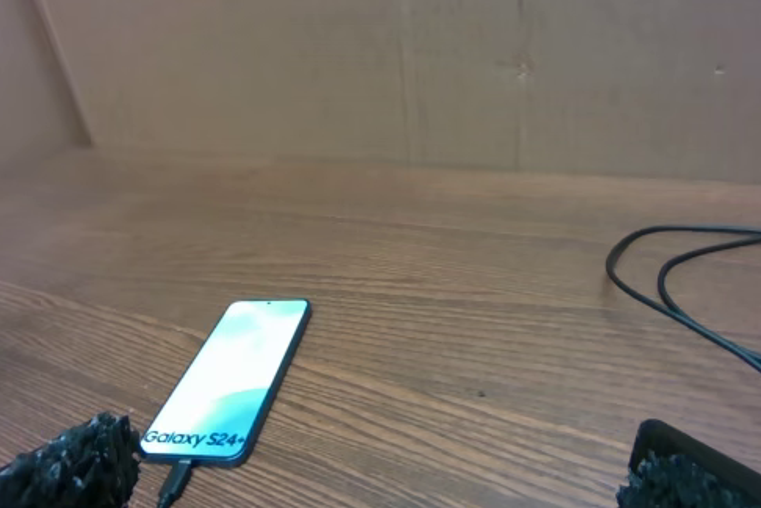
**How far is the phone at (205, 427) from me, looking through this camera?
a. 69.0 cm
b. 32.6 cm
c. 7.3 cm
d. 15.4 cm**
b.

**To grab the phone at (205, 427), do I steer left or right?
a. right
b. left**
b.

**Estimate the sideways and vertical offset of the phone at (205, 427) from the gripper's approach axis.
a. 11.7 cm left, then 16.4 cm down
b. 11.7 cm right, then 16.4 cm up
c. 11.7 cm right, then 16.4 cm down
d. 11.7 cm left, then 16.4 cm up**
a.

